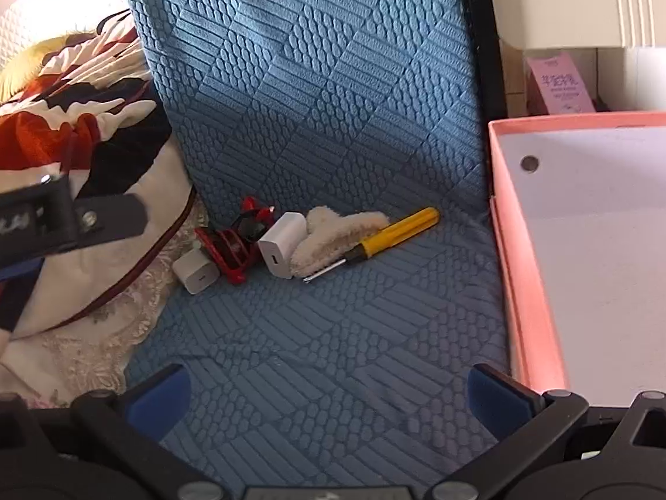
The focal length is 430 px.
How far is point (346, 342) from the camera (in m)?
0.38
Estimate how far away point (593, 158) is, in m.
0.36
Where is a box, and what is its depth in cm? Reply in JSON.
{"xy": [642, 230], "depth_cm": 36.2}
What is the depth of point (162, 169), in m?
0.49
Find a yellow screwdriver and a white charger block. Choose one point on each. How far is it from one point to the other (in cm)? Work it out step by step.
Yellow screwdriver: pixel (424, 218), depth ~ 46.3 cm
White charger block: pixel (278, 244), depth ~ 43.9 cm
Gap across the image ~ 15.9 cm
Depth gap = 46.3 - 43.9 = 2.4 cm
Distance = sqrt(gap across the image**2 + depth gap**2) = sqrt(15.9**2 + 2.4**2) = 16.1 cm
